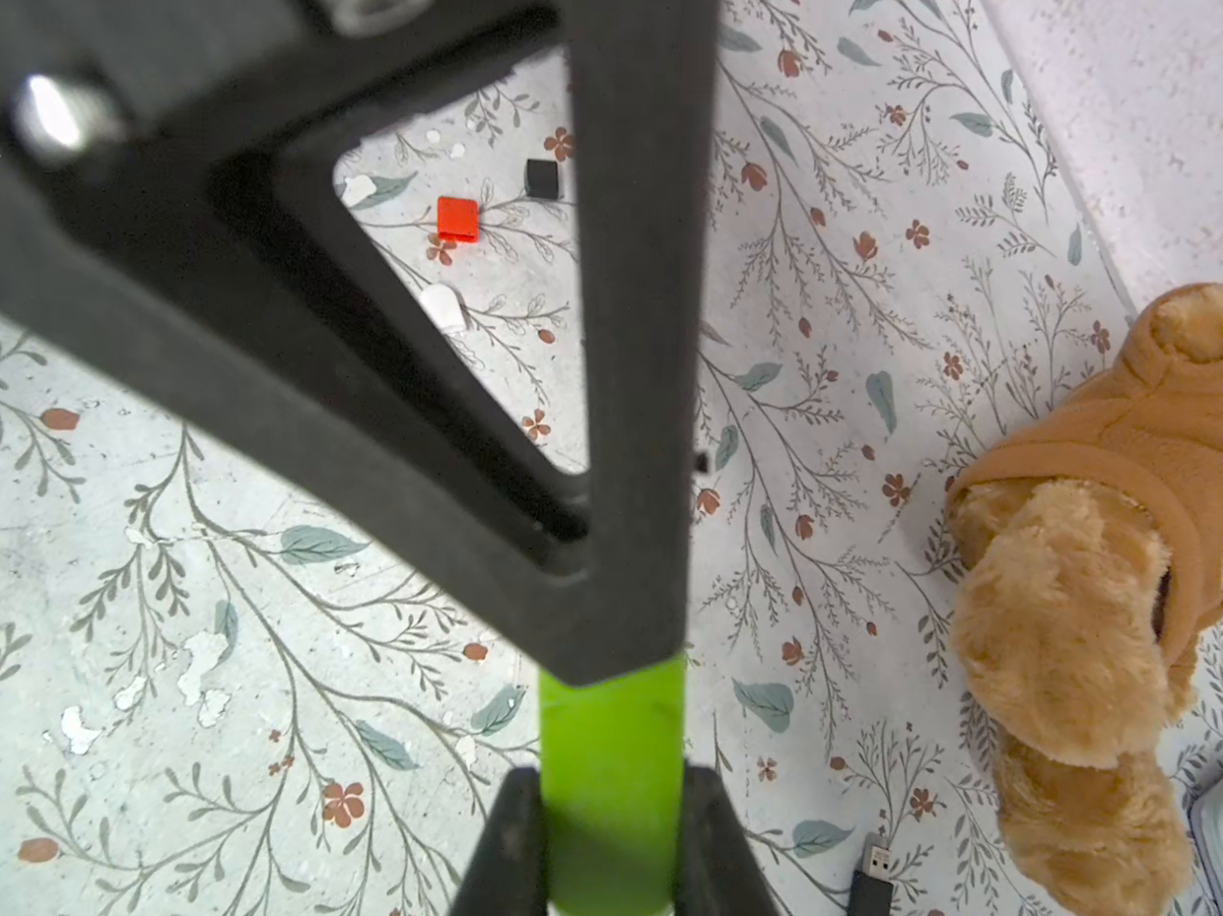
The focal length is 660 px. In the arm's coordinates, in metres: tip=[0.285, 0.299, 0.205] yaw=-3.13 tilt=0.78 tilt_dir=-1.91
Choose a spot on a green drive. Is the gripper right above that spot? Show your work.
Green drive: pixel (611, 724)
Going straight down, the gripper lands at: (615, 809)
Error right in the picture ≈ -0.006 m
Error up in the picture ≈ 0.012 m
Picture right, in the arm's axes = (cos(yaw), sin(yaw)) = (cos(-3.13), sin(-3.13)) = (-1.000, -0.012)
Picture up, in the arm's axes = (-sin(yaw), cos(yaw)) = (0.012, -1.000)
Move = error right * picture right + error up * picture up = -0.006 * (-1.000, -0.012) + 0.012 * (0.012, -1.000) = (0.006, -0.012) m
Target = tip + move = (0.285, 0.299) + (0.006, -0.012) = (0.291, 0.287) m
Length of the move = sqrt(0.006^2 + (-0.012)^2) = 0.013 m
Lined up (within 0.02 m)? 0.013 < 0.02, so yes
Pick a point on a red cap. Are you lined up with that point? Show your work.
Red cap: pixel (459, 219)
Going straight down, the gripper lands at: (615, 809)
Error right in the picture ≈ -0.017 m
Error up in the picture ≈ 0.184 m
Picture right, in the arm's axes = (cos(yaw), sin(yaw)) = (cos(-3.13), sin(-3.13)) = (-1.000, -0.012)
Picture up, in the arm's axes = (-sin(yaw), cos(yaw)) = (0.012, -1.000)
Move = error right * picture right + error up * picture up = -0.017 * (-1.000, -0.012) + 0.184 * (0.012, -1.000) = (0.019, -0.184) m
Target = tip + move = (0.285, 0.299) + (0.019, -0.184) = (0.304, 0.115) m
Length of the move = sqrt(0.019^2 + (-0.184)^2) = 0.185 m
Lined up (within 0.02 m)? 0.185 >= 0.02, so no
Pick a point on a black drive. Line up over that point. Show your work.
Black drive: pixel (863, 911)
Going straight down, the gripper lands at: (615, 809)
Error right in the picture ≈ 0.180 m
Error up in the picture ≈ -0.091 m
Picture right, in the arm's axes = (cos(yaw), sin(yaw)) = (cos(-3.13), sin(-3.13)) = (-1.000, -0.012)
Picture up, in the arm's axes = (-sin(yaw), cos(yaw)) = (0.012, -1.000)
Move = error right * picture right + error up * picture up = 0.180 * (-1.000, -0.012) + (-0.091) * (0.012, -1.000) = (-0.181, 0.089) m
Target = tip + move = (0.285, 0.299) + (-0.181, 0.089) = (0.104, 0.388) m
Length of the move = sqrt((-0.181)^2 + 0.089^2) = 0.202 m
Already lined up (within 0.02 m)? 0.202 >= 0.02, so no
